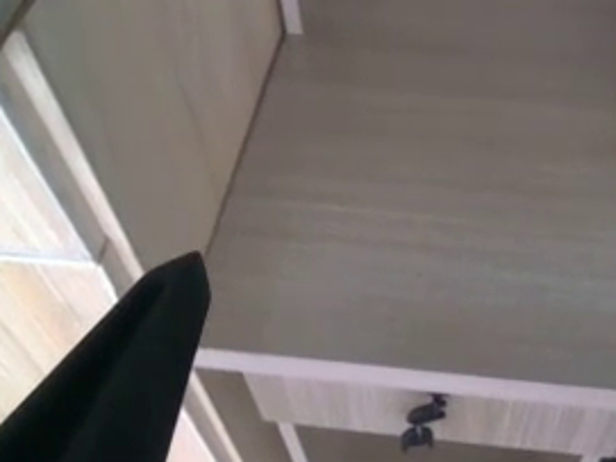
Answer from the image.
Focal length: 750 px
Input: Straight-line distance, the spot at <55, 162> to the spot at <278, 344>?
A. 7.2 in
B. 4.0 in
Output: A
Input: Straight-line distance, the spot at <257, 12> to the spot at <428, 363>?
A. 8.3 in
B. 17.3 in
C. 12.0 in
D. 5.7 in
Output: C
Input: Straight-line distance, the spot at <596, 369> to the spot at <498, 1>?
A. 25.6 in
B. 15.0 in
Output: B
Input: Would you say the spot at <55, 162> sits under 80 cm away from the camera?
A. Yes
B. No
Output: A
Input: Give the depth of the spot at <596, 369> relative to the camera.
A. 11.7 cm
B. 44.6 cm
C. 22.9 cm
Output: B
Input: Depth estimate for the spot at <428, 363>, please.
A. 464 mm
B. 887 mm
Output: A
